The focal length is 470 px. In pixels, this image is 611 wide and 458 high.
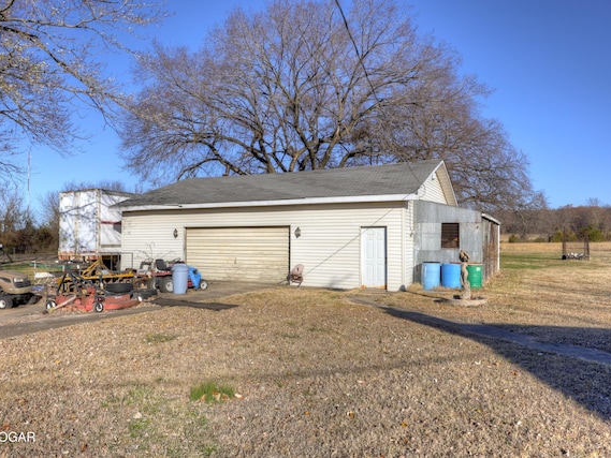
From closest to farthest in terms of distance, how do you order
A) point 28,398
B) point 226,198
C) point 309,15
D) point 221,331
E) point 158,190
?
point 28,398 < point 221,331 < point 226,198 < point 158,190 < point 309,15

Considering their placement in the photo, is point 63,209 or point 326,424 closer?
point 326,424

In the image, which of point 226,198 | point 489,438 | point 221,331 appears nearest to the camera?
point 489,438

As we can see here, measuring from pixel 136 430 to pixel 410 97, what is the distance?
22.8 metres

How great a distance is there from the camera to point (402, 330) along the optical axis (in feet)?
25.4

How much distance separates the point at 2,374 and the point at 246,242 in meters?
11.1

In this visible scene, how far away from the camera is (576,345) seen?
706 centimetres

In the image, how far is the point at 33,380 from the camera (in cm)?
505

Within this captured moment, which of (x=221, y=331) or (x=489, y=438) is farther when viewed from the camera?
(x=221, y=331)

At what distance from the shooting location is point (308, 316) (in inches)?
359

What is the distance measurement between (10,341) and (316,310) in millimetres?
5573

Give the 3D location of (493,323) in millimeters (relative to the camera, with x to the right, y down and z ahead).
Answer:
(3516, 1768, 8789)

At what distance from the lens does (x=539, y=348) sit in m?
6.90

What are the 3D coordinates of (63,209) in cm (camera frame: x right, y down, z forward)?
(-918, -74, 1758)

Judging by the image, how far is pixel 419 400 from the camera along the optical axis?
14.9 ft

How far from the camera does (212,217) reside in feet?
54.7

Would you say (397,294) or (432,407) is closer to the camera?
(432,407)

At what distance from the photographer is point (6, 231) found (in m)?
35.8

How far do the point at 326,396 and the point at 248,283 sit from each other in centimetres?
1131

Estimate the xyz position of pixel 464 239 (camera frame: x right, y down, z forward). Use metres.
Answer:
(4.85, 0.33, 14.32)

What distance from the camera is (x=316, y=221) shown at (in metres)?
14.8

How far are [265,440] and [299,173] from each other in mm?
16400

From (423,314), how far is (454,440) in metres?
6.04
